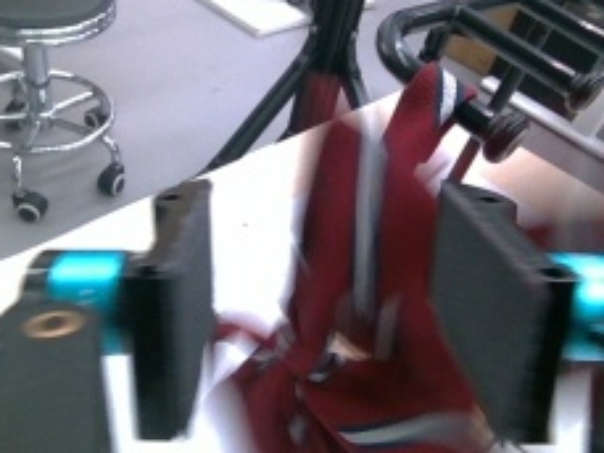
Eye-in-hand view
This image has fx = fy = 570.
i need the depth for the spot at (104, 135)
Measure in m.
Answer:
Somewhere near 1.23 m.
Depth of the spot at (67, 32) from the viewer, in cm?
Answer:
The spot at (67, 32) sits about 97 cm away.
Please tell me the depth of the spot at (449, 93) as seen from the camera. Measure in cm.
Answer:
About 15 cm from the camera.
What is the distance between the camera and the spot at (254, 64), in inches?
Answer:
The spot at (254, 64) sits about 72 in away.
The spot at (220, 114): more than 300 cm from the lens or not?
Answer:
No.
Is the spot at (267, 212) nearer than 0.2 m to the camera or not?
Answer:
No.
